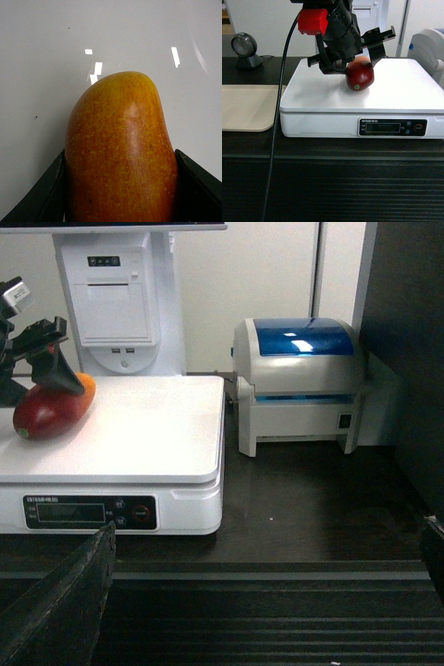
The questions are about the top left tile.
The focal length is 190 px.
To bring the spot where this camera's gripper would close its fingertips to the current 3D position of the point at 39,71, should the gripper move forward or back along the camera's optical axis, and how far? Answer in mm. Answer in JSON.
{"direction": "forward", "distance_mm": 28}

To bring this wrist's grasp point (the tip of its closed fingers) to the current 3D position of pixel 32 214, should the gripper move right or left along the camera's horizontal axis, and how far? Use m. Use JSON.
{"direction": "left", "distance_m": 0.030}

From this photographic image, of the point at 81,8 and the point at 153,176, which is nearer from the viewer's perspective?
the point at 153,176

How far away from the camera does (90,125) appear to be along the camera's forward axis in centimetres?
7.5

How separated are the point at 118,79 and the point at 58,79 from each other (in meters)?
0.062

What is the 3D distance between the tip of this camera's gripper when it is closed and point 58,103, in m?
0.058

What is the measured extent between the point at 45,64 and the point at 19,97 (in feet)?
0.098

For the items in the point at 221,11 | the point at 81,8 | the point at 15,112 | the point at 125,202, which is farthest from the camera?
the point at 221,11

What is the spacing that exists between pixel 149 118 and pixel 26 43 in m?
0.104

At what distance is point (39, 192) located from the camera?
0.215 feet

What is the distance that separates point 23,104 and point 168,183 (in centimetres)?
9.7

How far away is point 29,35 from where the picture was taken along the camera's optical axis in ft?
0.430

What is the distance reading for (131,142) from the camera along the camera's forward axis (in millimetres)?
73

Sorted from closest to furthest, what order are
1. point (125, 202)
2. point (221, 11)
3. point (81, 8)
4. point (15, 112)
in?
point (125, 202)
point (15, 112)
point (81, 8)
point (221, 11)

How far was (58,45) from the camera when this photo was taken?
138 mm

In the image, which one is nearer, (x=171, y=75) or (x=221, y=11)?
(x=171, y=75)

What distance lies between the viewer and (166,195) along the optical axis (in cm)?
7.1

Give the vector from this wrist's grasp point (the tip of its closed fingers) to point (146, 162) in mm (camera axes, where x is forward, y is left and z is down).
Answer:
(-28, -9, -5)

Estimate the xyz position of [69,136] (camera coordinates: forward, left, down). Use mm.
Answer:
(81, 19, 11)

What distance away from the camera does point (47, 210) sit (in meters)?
0.064

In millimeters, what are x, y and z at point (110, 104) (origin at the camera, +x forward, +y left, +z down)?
(77, 0, -3)

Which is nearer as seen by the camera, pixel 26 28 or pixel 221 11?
pixel 26 28

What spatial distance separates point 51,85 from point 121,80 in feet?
0.207

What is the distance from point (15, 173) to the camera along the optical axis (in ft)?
0.355

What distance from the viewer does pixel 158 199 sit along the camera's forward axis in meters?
0.068

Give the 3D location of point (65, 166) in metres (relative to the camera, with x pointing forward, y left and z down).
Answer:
(0.081, 0.020, 0.025)
